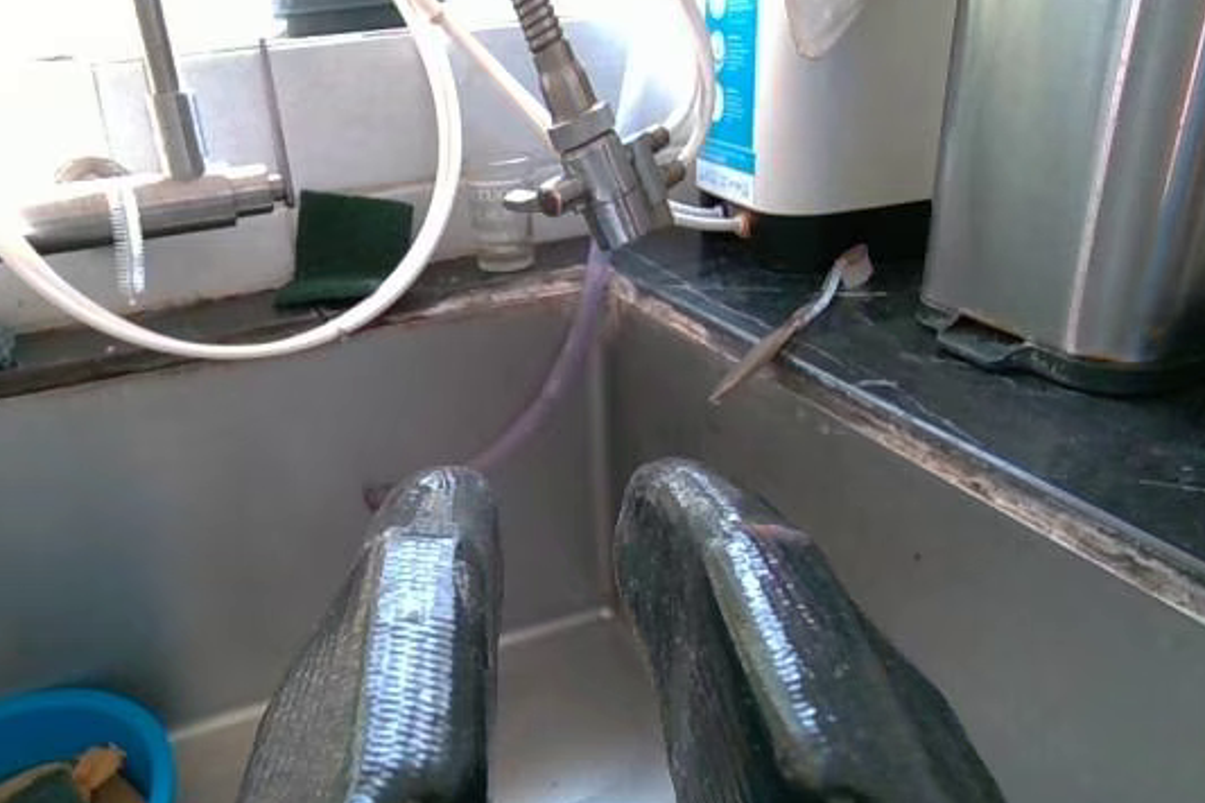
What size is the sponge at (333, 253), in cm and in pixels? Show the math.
Actual size: about 5.6 cm
Edges: (298, 250), (399, 261)
Size in pixels = sqrt((399 - 298)^2 + (261 - 250)^2) = 102 px
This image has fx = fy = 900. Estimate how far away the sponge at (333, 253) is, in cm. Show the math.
Depth = focal length * actual size / size in pixels = 900 * 5.6 / 102 = 49.4 cm
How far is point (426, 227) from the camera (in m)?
0.477
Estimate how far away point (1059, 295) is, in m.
0.307
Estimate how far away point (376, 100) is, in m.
0.480
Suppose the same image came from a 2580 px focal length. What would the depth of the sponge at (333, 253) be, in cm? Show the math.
Depth = focal length * actual size / size in pixels = 2580 * 5.6 / 102 = 141.6 cm
